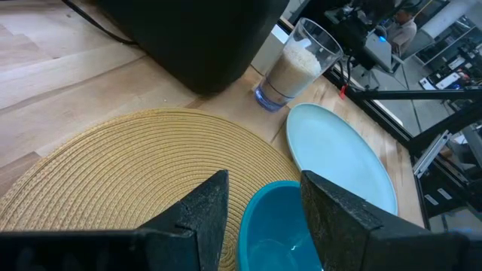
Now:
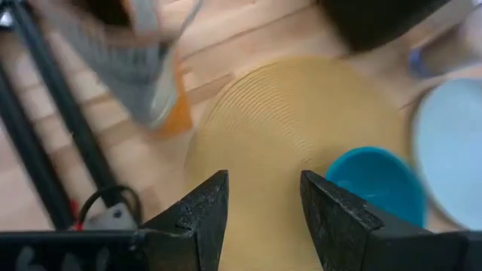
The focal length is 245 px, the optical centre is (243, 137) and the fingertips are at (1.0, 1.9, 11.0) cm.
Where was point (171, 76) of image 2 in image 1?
out of view
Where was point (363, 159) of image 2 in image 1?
[270, 199]
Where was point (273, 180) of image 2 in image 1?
out of view
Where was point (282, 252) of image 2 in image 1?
out of view
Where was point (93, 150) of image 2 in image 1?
out of view
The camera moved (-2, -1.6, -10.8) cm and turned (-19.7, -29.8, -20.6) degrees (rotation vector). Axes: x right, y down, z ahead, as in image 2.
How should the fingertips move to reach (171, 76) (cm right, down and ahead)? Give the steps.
In image 1: out of view, so can't triangulate
Depth ~ 18.1 cm
Right of the camera = (x - centre x) * depth / focal length = (171 - 243) * 18.1 / 245 = -5.3 cm
Down from the camera = (y - centre y) * depth / focal length = (76 - 137) * 18.1 / 245 = -4.5 cm
Offset = (right, down, depth) - fingertips = (-5.3, -4.5, 18.1) - (1.0, 1.9, 11.0) = (-6.3, -6.4, 7.1) cm
Would the fingertips close on that exact spot? no
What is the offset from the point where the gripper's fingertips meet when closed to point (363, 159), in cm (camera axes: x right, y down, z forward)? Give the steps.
In image 1: (270, 199)
Lens distortion: small
With the camera's turn undone = (270, 199) rotated by (19.7, 29.8, 20.6) degrees = (401, 149)
Parallax in x = 401 - 363 = 38 px
Pixels from centre = 401 - 243 = 158 px
Depth = (focal length * move right - pixels from centre * move ahead) / parallax = (245 * (-2) - 158 * (-10.8)) / 38 = (-490 - (-1706.4)) / 38 = 1216.4 / 38 = 32.0 cm
Right of the camera ~ 15.9 cm
Down from the camera ~ 2.9 cm
Offset = (right, down, depth) - fingertips = (15.9, 2.9, 32.0) - (1.0, 1.9, 11.0) = (14.9, 1.0, 21.0) cm
Would the fingertips close on that exact spot? no
